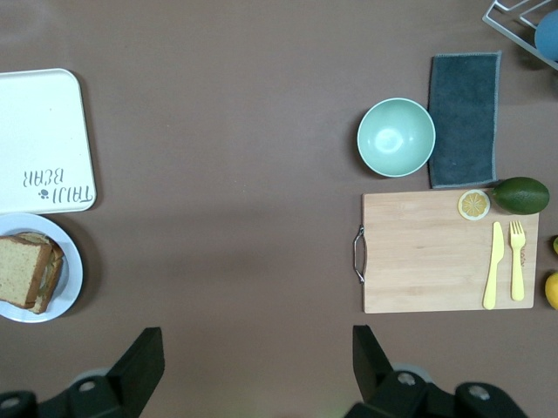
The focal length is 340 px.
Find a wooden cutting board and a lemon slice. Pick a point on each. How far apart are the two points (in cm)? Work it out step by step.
Wooden cutting board: at (427, 261), depth ≈ 64.4 cm
Lemon slice: at (473, 205), depth ≈ 62.4 cm
Offset across the image ≈ 13.3 cm
Depth offset = 64.4 - 62.4 = 2.0 cm
Straight-line distance = sqrt(offset across the image^2 + depth offset^2) = sqrt(13.3^2 + 2.0^2) = 13.4 cm
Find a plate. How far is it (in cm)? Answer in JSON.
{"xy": [14, 224], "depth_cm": 64.0}
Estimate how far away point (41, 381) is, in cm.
71.8
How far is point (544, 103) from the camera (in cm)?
60.8
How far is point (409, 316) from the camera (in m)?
0.668
